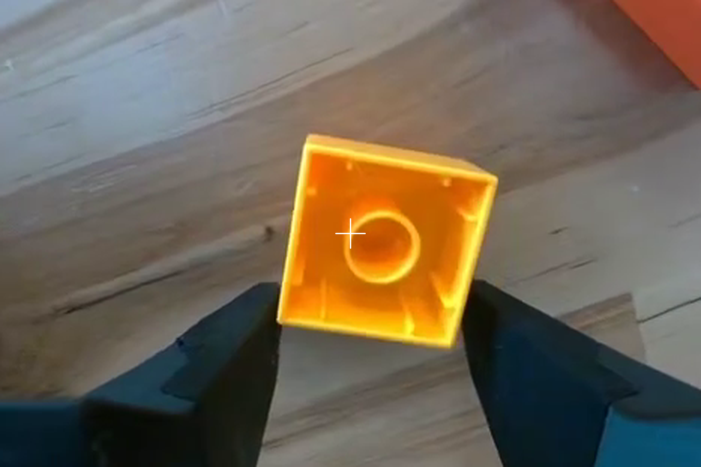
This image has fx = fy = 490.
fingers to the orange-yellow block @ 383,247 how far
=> About 0.029 m.
